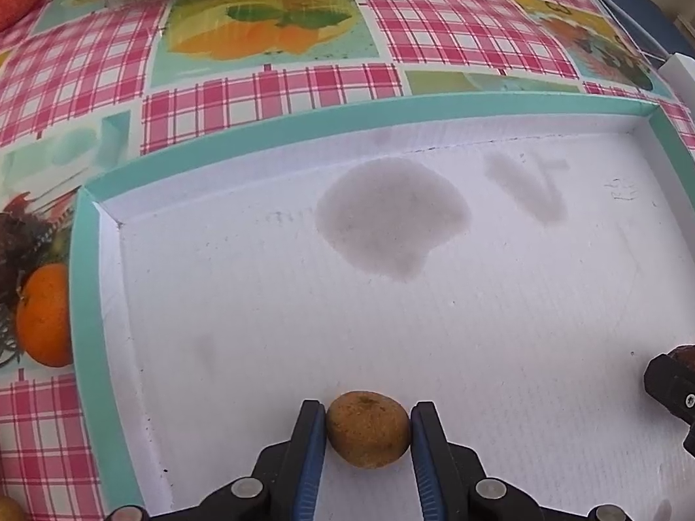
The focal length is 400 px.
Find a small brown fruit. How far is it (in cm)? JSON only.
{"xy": [369, 429], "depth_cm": 10.9}
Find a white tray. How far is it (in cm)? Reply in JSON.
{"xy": [576, 263], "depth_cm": 15.9}
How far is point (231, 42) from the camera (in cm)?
16.4
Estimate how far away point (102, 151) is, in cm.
14.3
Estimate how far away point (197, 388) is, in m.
0.12
